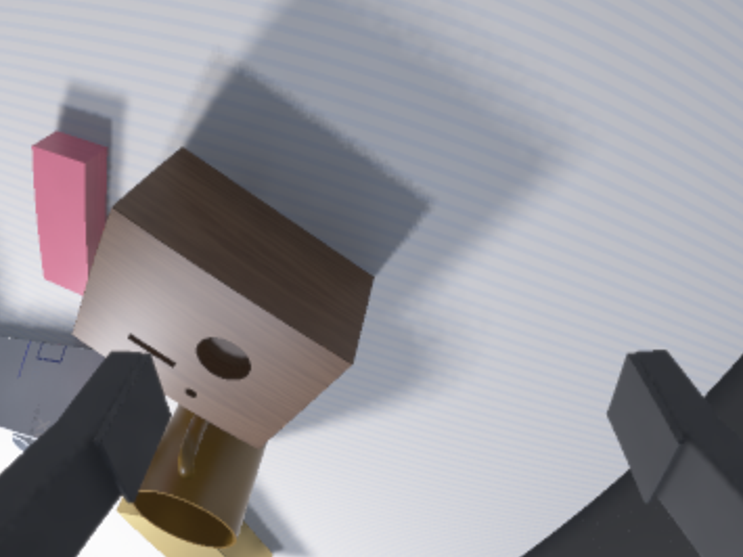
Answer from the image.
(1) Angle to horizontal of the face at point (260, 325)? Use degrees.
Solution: 0
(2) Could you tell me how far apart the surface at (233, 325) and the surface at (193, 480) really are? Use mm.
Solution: 131
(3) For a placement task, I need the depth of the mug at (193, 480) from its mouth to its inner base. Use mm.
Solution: 86
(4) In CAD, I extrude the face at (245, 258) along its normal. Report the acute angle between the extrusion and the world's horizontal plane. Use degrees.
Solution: 0
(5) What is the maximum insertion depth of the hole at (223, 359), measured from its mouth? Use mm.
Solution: 10
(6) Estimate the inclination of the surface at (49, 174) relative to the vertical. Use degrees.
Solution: 90
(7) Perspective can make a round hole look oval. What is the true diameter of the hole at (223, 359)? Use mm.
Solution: 28
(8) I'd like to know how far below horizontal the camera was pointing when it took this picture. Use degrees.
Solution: 54
